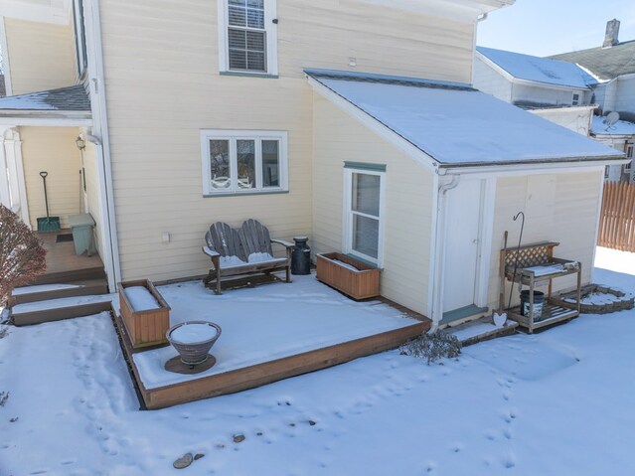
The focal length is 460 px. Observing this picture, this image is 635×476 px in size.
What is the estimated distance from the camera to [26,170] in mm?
10469

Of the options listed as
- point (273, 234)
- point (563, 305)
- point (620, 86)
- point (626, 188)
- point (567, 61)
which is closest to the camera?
point (563, 305)

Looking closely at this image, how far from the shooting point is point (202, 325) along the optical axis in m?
5.12

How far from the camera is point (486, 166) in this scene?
580 centimetres

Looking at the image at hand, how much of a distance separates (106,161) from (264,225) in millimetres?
2869

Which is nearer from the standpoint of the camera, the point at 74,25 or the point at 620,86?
the point at 74,25

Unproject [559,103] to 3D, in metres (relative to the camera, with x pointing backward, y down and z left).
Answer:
(-21.84, -6.39, -11.55)

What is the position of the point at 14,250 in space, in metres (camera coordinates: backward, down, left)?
(-6.10, 0.17, 4.04)

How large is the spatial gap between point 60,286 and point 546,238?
777 centimetres

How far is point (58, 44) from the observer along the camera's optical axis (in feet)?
36.0

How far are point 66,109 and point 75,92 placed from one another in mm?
1372

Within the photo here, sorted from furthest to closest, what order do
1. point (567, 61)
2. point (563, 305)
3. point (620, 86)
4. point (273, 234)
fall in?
point (567, 61) > point (620, 86) > point (273, 234) > point (563, 305)

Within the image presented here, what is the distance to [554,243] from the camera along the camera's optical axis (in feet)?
23.7

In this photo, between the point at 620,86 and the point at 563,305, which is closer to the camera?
the point at 563,305

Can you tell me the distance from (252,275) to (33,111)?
428cm

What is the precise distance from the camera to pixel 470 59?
10.8 meters

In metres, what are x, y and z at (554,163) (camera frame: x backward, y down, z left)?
(-6.60, -1.07, -3.40)

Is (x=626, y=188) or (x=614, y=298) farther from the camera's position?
(x=626, y=188)

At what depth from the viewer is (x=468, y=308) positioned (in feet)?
21.7

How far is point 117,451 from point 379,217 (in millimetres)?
4613

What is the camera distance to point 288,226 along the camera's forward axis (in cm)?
880

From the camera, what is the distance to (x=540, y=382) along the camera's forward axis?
16.7ft

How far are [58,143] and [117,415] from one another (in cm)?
854
